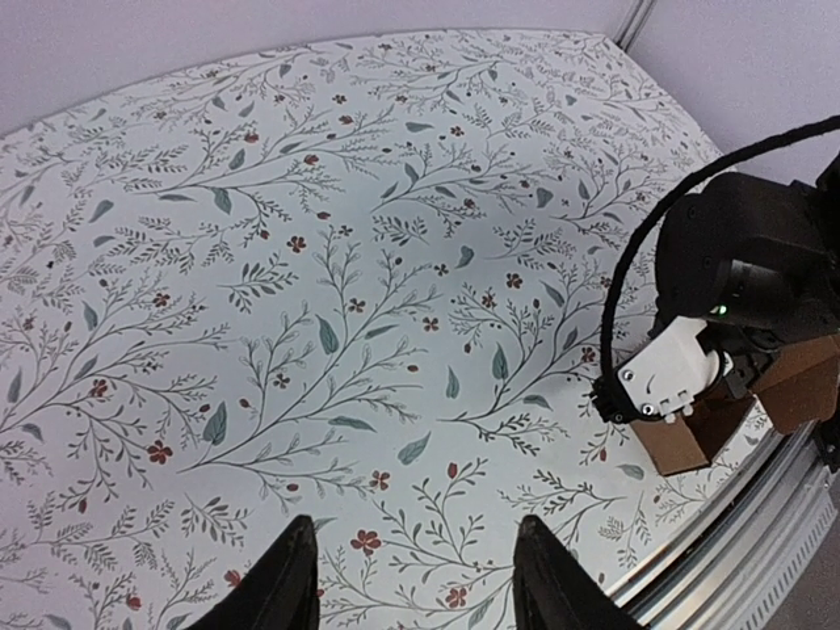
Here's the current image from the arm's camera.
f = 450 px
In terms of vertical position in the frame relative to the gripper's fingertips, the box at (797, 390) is further up.
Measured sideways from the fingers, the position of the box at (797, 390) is 31.5 centimetres to the right.
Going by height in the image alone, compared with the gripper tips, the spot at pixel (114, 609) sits lower.
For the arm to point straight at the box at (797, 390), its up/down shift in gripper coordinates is 9.0 centimetres down.
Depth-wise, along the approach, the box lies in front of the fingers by 15.9 centimetres.
